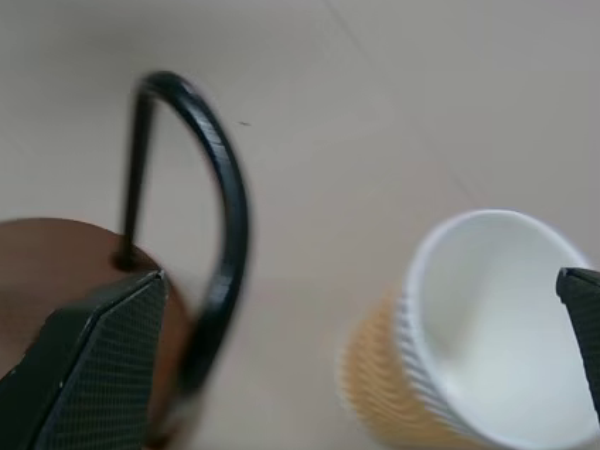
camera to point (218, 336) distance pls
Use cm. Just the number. 10.0
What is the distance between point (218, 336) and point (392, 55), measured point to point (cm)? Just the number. 26.9
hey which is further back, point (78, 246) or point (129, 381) point (78, 246)
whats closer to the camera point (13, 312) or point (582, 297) point (582, 297)
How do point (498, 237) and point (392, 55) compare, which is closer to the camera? point (498, 237)
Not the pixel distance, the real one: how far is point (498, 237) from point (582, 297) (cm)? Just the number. 9.9
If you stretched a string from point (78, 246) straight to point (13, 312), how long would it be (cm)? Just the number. 3.2
